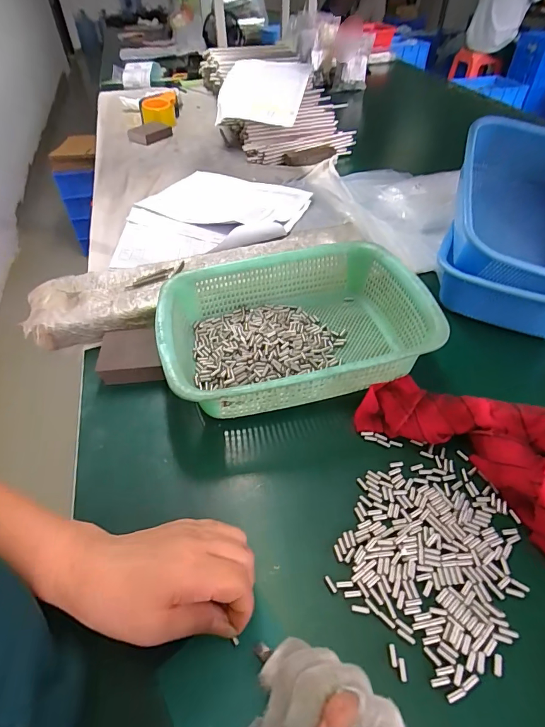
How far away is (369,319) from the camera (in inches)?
20.66

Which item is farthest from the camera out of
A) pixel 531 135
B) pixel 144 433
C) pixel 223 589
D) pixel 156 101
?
pixel 156 101

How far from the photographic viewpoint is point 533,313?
0.505 metres

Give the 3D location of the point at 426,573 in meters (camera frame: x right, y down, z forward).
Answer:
(0.126, 0.171, 0.325)

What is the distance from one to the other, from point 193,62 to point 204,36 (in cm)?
14.5

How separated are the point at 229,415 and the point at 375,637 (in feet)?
0.752

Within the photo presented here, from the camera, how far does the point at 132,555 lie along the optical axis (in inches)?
10.95

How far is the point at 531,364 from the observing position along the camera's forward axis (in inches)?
21.35

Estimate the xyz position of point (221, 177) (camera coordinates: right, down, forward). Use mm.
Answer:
(-110, -403, 867)

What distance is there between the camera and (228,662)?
0.954 ft

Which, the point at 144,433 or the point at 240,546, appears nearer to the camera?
the point at 240,546

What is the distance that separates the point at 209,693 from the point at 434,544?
20.6 centimetres

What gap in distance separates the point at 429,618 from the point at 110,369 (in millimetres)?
388

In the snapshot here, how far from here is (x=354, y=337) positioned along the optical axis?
0.513m

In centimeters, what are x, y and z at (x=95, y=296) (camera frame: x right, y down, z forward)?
(-23.2, -8.8, 52.5)

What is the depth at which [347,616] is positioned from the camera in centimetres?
30.6

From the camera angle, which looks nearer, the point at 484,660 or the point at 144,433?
the point at 484,660

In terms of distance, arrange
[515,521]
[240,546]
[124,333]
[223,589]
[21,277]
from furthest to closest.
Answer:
[21,277], [124,333], [515,521], [240,546], [223,589]

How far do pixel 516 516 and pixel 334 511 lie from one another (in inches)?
6.42

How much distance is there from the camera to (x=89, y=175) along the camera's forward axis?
1.656 meters

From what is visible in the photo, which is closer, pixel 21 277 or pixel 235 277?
pixel 235 277

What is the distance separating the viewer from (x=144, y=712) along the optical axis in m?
0.271

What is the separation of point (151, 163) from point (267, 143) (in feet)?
0.924
